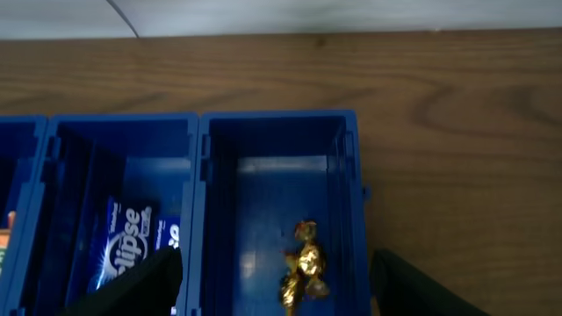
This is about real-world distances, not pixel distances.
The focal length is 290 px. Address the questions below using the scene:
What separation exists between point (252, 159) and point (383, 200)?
11.9cm

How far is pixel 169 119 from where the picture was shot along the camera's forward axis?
0.184 metres

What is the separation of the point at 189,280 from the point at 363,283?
0.113 meters

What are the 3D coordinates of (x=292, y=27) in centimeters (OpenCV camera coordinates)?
(1.3, -13.3, 28.6)

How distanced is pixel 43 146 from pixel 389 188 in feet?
0.842

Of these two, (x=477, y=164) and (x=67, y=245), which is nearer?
(x=67, y=245)

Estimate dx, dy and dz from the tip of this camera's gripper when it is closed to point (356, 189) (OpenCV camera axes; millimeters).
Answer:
(44, -14, 68)

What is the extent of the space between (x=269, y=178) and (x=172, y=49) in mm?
169

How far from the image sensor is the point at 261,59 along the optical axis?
28.7 centimetres

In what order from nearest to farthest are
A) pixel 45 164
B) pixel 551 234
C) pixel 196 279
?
pixel 196 279
pixel 45 164
pixel 551 234

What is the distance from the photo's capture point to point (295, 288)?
8.06 inches

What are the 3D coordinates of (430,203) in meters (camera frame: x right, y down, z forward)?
(0.130, 0.037, 0.247)

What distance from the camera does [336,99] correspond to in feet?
0.900

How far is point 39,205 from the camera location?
0.168 m

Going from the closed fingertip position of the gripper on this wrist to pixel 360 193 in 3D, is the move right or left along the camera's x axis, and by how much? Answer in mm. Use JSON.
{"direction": "right", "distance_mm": 46}

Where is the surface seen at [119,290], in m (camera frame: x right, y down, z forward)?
(-0.036, 0.030, 0.065)

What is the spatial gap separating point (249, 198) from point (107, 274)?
11.5 centimetres

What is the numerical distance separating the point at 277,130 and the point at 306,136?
0.081 ft

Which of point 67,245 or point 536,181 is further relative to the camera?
point 536,181

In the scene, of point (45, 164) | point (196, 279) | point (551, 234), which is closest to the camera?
point (196, 279)

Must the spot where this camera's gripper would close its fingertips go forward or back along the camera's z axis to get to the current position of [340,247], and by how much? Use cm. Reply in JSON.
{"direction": "forward", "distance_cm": 9.3}

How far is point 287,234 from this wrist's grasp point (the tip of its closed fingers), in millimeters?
141

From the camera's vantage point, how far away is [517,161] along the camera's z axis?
25.5cm

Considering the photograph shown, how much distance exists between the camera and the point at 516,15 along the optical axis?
0.891ft

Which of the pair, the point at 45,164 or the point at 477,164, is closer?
the point at 45,164

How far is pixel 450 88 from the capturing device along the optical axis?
0.276m

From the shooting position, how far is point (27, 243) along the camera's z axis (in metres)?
0.162
